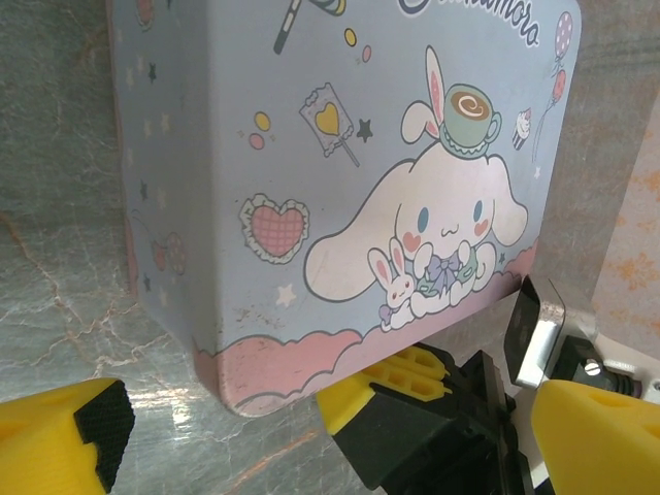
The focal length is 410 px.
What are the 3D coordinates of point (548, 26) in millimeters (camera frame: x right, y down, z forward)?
(82, -82, 148)

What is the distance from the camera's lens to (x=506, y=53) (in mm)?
135

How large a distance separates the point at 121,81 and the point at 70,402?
3.64 inches

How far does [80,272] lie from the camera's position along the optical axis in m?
0.14

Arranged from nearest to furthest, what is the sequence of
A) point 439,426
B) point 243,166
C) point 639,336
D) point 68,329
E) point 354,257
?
point 243,166
point 354,257
point 68,329
point 439,426
point 639,336

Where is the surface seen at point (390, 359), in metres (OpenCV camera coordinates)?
(0.032, 0.055, 0.200)

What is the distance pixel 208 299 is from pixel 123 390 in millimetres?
29

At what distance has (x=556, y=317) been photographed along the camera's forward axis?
0.525ft

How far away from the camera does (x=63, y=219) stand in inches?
5.06

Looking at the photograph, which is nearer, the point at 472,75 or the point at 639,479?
the point at 639,479

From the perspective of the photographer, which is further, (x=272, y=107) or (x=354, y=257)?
(x=354, y=257)

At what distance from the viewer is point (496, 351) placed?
1.293 feet

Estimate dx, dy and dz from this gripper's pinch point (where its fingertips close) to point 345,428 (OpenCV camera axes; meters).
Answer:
(0.008, 0.047, 0.090)

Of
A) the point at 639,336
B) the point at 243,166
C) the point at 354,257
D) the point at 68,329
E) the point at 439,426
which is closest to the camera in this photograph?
the point at 243,166

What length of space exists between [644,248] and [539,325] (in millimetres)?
607

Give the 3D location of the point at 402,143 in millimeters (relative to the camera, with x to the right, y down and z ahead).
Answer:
(21, -29, 112)

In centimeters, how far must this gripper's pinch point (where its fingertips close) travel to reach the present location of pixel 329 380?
2.4

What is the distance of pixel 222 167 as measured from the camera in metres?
0.08

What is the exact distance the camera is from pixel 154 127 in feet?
0.34

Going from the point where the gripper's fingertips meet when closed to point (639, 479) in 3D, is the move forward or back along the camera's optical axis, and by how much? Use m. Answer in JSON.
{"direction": "back", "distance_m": 0.030}

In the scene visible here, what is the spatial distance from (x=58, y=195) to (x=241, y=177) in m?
0.08

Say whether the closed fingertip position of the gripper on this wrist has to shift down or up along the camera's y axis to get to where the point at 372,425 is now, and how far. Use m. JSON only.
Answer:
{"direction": "down", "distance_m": 0.044}

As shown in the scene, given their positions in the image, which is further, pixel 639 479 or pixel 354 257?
pixel 354 257

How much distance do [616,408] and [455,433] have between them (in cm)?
11.1

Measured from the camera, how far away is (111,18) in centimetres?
12.1

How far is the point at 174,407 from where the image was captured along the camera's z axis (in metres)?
0.17

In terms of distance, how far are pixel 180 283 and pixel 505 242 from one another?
0.13m
